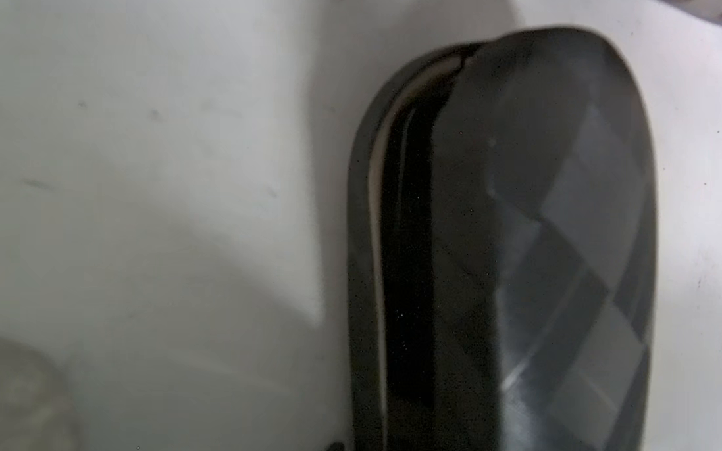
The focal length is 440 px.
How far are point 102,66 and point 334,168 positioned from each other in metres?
0.039

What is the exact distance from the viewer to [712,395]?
29.4cm

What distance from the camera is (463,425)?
6.9 centimetres

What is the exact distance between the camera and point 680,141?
19.5cm

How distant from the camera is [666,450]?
0.792ft

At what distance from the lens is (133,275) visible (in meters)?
0.066

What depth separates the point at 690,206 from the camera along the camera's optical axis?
215 millimetres

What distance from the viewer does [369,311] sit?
0.087 m

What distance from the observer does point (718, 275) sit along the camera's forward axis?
26.4 centimetres

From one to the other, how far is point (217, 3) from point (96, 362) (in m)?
0.052

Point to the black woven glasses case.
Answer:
(534, 302)

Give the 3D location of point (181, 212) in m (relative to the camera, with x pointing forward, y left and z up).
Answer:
(0.068, 0.027, 0.002)

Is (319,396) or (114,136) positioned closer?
(114,136)

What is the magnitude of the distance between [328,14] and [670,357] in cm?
24.6

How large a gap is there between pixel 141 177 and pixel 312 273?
3.4 centimetres

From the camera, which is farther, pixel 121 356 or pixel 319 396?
pixel 319 396

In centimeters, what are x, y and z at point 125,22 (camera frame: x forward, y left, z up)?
(6.0, 3.2, 2.6)

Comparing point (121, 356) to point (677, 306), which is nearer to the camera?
point (121, 356)
